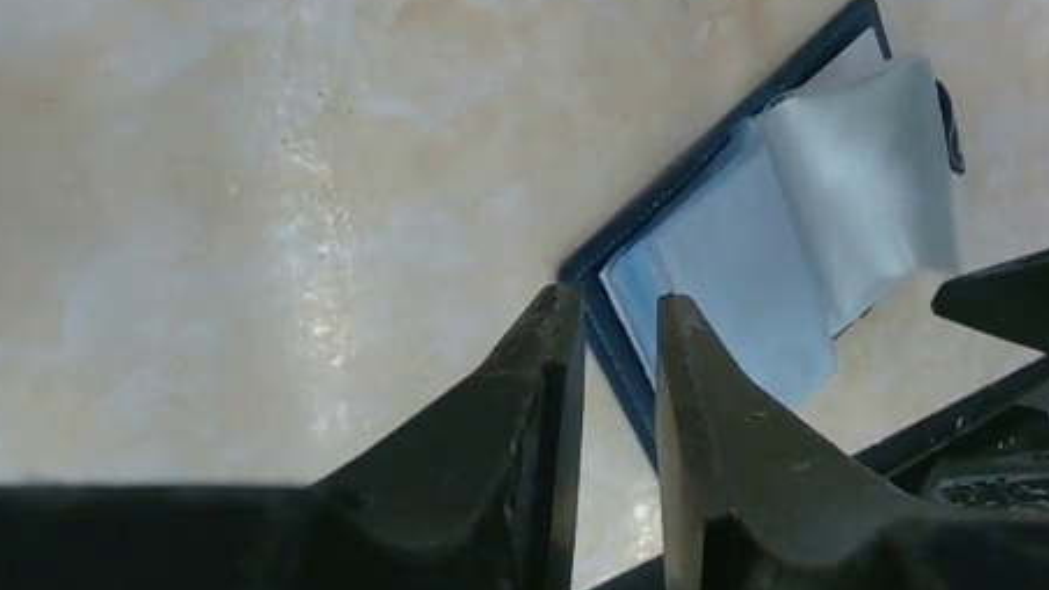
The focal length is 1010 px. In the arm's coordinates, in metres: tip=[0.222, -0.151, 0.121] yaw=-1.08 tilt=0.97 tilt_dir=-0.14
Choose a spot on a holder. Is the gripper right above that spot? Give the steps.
Holder: pixel (783, 224)
Where the gripper would land: (306, 222)
Gap right in the image ≈ 0.153 m
Gap up in the image ≈ -0.016 m
Image right, in the arm's axes = (cos(yaw), sin(yaw)) = (cos(-1.08), sin(-1.08)) = (0.471, -0.882)
Image up, in the arm's axes = (-sin(yaw), cos(yaw)) = (0.882, 0.471)
Move = gap right × image right + gap up × image up = 0.153 × (0.471, -0.882) + (-0.016) × (0.882, 0.471) = (0.058, -0.142) m
New position = tip + move = (0.222, -0.151) + (0.058, -0.142) = (0.280, -0.293) m
Distance to move = √(0.058² + (-0.142)²) = 0.153 m
Lined up (within 0.02 m)? 0.153 ≥ 0.02, so no
